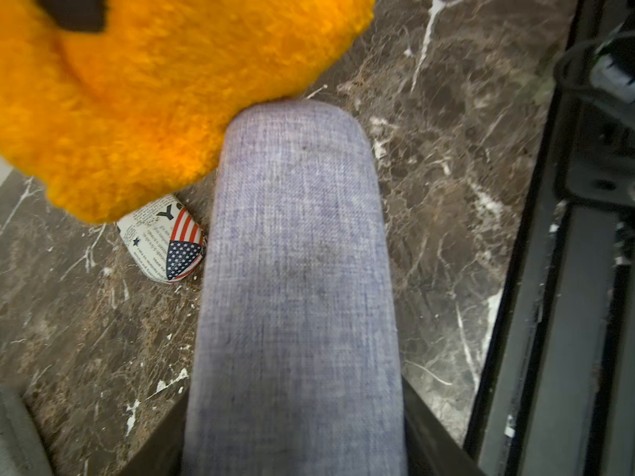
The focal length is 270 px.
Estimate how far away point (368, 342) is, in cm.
7.4
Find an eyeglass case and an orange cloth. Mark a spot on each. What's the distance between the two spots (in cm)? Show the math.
Eyeglass case: at (295, 268), depth ≈ 7.7 cm
Orange cloth: at (118, 103), depth ≈ 8.3 cm
Gap across the image ≈ 7.3 cm
Depth gap = 8.3 - 7.7 = 0.6 cm
Distance = √(gap across the image² + depth gap²) = √(7.3² + 0.6²) = 7.3 cm
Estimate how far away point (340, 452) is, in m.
0.064
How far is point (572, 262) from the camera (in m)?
0.160
